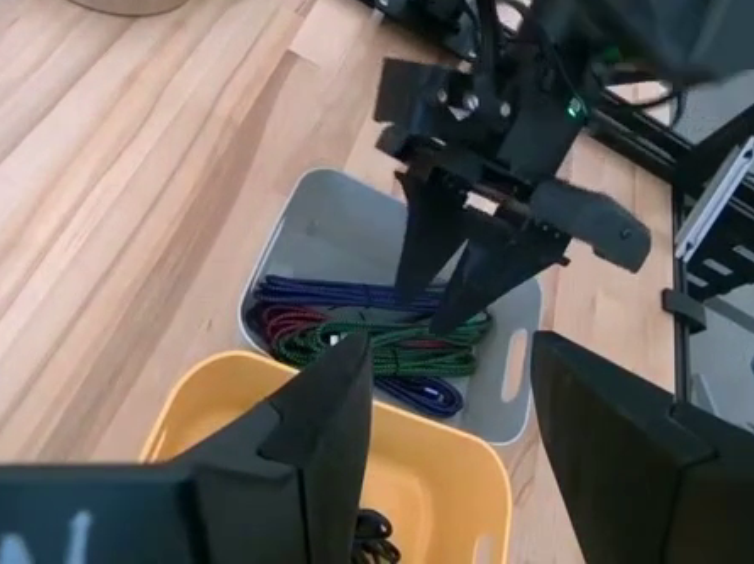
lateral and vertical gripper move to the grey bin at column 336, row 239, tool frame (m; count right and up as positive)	(-0.066, -0.073)
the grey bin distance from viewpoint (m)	0.429
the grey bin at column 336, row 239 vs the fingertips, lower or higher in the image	higher
